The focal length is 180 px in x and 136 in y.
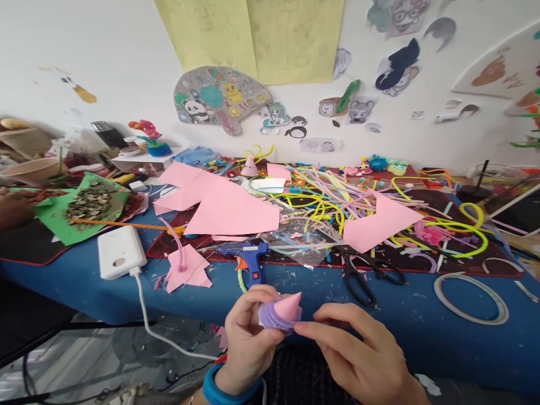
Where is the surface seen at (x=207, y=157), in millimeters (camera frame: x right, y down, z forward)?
(-226, -216, 673)

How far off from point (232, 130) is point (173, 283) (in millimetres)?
603

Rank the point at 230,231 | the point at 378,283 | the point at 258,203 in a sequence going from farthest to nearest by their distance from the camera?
the point at 258,203 > the point at 230,231 > the point at 378,283

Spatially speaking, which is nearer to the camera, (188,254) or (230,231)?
(188,254)

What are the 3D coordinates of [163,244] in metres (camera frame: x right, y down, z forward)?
(-0.238, 0.125, 0.413)

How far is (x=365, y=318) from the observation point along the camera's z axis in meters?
0.140

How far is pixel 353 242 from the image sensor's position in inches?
13.61

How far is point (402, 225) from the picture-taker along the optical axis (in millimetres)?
341

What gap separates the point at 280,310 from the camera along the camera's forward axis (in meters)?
0.162

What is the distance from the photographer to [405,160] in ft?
1.896

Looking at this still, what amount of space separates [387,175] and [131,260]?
28.58 inches

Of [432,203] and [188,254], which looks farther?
[432,203]

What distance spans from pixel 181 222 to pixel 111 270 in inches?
6.73

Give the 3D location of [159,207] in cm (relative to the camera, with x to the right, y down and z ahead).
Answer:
(-30.0, 2.0, 50.9)

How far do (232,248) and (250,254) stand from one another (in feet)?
0.131

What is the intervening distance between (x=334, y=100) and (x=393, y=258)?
537 millimetres

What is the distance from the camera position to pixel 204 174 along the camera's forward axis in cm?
58.7

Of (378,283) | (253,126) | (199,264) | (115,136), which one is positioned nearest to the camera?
(378,283)

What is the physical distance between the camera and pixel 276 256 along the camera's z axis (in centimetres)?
34.9

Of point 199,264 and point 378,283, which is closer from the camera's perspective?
point 378,283

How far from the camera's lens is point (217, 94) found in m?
0.539

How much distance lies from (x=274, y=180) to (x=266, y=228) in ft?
0.735

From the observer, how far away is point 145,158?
704mm
